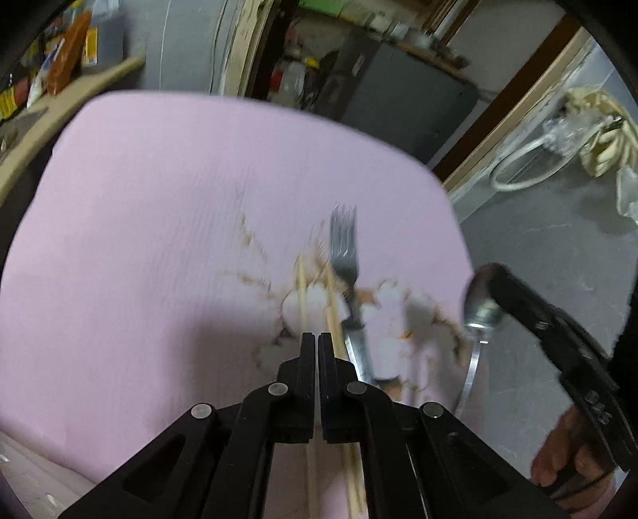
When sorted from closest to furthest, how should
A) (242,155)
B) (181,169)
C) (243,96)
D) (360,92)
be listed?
1. (181,169)
2. (242,155)
3. (243,96)
4. (360,92)

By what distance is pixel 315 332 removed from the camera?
16.8cm

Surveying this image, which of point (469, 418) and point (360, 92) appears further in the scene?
point (360, 92)

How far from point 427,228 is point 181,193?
0.251 meters

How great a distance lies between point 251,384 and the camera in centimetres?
13.9

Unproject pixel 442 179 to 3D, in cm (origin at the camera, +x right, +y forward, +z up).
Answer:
(43.7, 71.4, 33.9)

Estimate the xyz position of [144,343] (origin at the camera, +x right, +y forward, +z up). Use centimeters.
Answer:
(-10.8, 12.3, -4.1)

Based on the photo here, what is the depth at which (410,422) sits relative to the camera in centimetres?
6.3

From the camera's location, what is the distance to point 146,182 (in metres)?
0.157

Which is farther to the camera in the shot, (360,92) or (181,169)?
(360,92)

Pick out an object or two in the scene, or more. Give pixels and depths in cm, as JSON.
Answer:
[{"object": "metal fork", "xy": [345, 255], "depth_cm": 20.4}, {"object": "pink cloth", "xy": [159, 239], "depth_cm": 15.2}, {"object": "metal spoon", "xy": [480, 307], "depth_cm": 11.5}]

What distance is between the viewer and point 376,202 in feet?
0.790

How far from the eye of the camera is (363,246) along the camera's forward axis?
8.45 inches

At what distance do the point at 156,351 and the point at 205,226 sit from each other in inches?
3.85

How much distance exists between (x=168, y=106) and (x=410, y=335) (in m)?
0.319

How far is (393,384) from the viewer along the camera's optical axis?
6.62 inches

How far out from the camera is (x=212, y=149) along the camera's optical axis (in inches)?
7.41

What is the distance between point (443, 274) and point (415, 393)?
0.128m
